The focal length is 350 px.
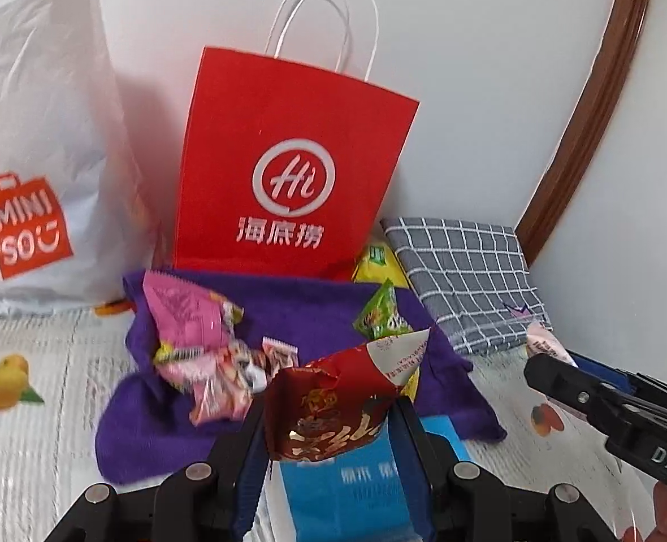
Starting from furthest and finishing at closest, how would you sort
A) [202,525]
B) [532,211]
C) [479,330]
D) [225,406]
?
[532,211] → [479,330] → [225,406] → [202,525]

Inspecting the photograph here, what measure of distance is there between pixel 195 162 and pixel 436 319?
339mm

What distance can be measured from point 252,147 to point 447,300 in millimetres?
318

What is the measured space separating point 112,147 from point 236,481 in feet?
0.950

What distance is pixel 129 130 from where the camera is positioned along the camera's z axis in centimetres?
33.6

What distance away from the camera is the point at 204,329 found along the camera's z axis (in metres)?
0.270

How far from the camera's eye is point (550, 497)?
0.058 metres

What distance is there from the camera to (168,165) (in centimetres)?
38.5

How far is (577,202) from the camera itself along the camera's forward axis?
1.988 ft

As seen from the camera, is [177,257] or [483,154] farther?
[483,154]

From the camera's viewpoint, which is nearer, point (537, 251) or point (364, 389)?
point (364, 389)

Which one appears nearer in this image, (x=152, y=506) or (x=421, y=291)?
(x=152, y=506)

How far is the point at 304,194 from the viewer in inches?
14.07

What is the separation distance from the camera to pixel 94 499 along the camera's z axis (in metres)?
0.054

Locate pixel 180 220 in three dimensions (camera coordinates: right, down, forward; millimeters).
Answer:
(-156, -55, 329)

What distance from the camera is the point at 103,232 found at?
0.878 ft

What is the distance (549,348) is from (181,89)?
0.422 m

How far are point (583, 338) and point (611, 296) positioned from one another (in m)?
0.111

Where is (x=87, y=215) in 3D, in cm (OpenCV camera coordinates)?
(-21.2, -5.6, 24.5)

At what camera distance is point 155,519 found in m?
0.052

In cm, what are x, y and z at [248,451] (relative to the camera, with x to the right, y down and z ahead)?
(-2.3, 4.8, 8.3)

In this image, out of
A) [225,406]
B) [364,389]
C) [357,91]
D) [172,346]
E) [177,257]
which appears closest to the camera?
[364,389]

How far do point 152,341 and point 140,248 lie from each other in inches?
4.40
